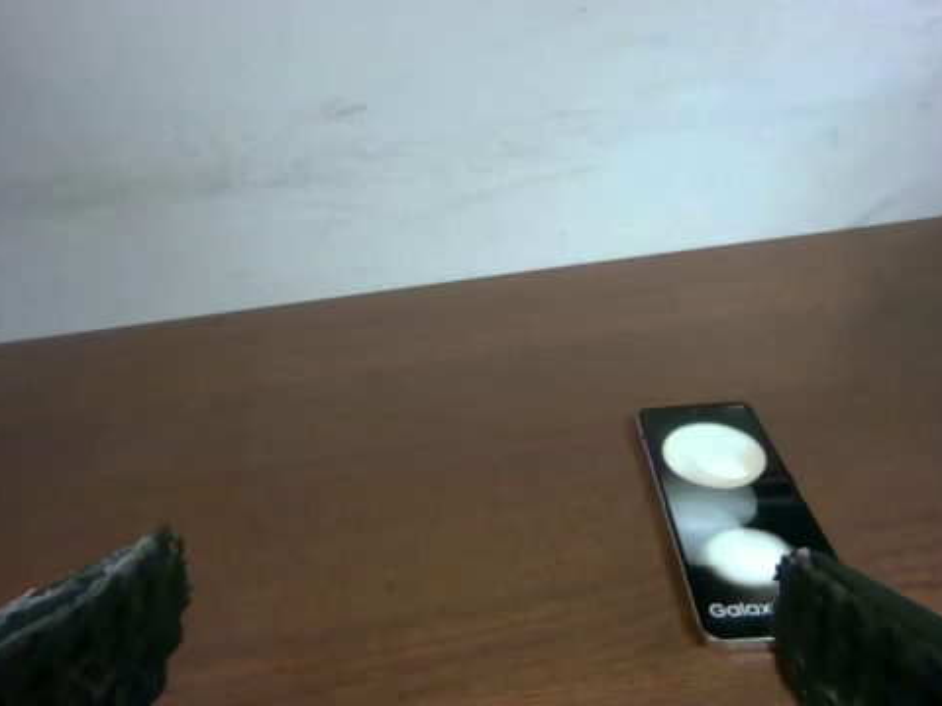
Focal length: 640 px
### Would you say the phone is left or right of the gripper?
right

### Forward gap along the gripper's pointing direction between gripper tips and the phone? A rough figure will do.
188 millimetres

